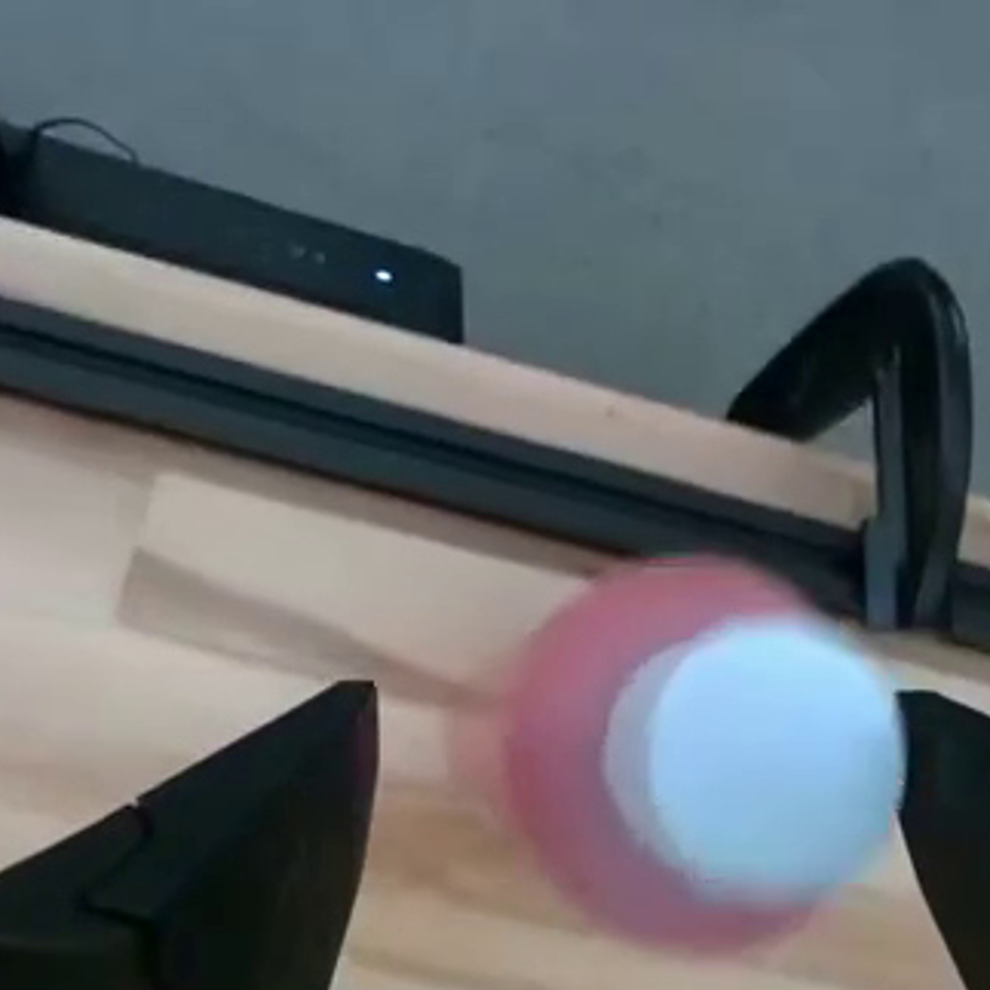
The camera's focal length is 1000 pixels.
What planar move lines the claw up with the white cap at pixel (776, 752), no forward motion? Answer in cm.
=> 1.4 cm to the right and 0.2 cm down should do it.
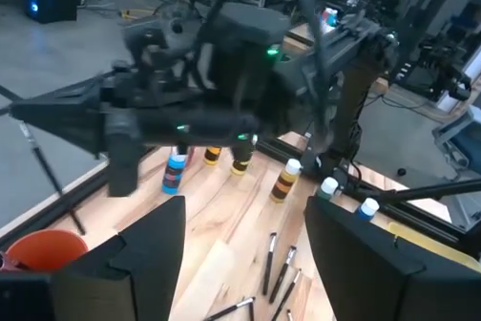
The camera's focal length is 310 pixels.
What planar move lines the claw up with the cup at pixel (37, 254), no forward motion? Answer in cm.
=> 22.2 cm to the left and 17.2 cm down should do it.
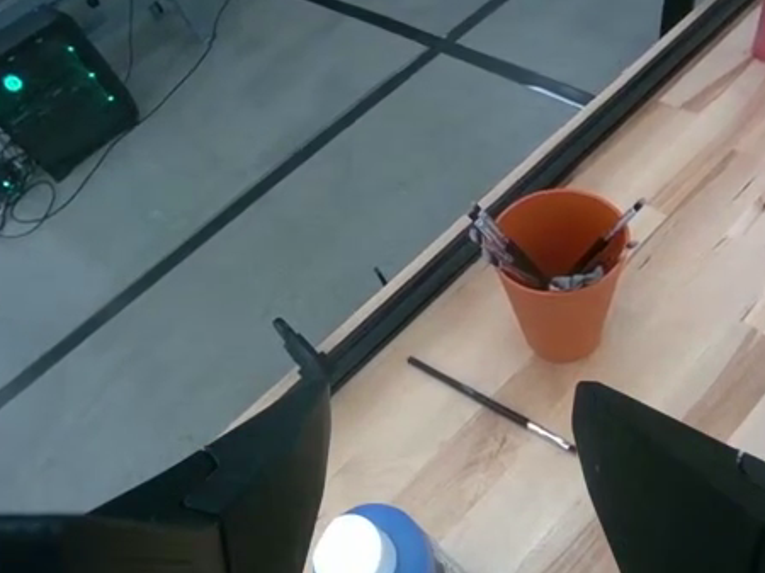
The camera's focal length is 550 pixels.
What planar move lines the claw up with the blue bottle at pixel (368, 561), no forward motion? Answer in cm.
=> 2.7 cm to the left and 10.0 cm down should do it.
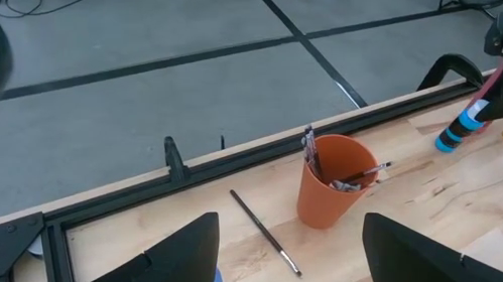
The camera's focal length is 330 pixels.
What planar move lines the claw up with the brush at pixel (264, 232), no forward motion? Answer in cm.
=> 1.5 cm to the left and 16.1 cm down should do it.
